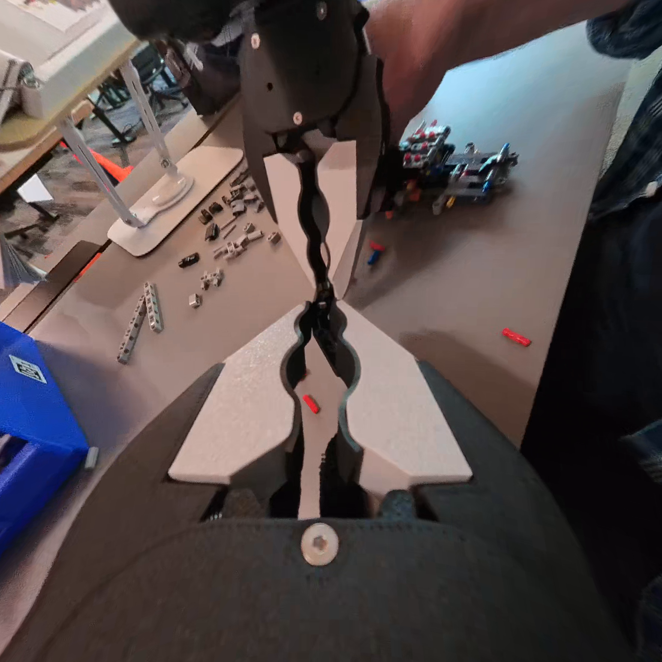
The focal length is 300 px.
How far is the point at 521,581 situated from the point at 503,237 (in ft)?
0.765

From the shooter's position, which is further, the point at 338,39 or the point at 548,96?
the point at 548,96

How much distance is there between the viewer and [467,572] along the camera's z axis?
46 millimetres

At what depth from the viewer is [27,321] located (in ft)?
1.431

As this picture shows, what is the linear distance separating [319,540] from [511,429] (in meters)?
0.151

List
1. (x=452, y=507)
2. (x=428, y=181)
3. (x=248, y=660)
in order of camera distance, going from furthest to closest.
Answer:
(x=428, y=181) → (x=452, y=507) → (x=248, y=660)

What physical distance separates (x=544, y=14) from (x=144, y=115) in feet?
1.605

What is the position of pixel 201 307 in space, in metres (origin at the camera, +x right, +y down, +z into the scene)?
(-0.136, -0.023, 0.311)

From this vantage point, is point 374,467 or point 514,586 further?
point 374,467

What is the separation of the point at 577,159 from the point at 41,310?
2.175ft

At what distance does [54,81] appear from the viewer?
11.20 inches

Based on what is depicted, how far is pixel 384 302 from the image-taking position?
0.772ft

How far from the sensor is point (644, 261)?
195 mm

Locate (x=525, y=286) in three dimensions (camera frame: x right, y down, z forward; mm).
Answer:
(127, -29, 203)

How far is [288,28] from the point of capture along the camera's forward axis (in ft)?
0.492

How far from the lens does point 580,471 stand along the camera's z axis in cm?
20.3

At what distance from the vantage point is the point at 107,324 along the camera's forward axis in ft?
1.171

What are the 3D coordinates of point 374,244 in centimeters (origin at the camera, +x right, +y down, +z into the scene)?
(3.7, -7.4, 26.3)

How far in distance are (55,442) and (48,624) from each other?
25.5 centimetres

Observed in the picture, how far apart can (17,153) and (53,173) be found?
388.8 centimetres

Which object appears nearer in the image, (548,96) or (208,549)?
(208,549)

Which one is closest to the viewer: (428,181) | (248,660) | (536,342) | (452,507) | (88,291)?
(248,660)

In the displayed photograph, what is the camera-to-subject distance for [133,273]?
0.398 metres
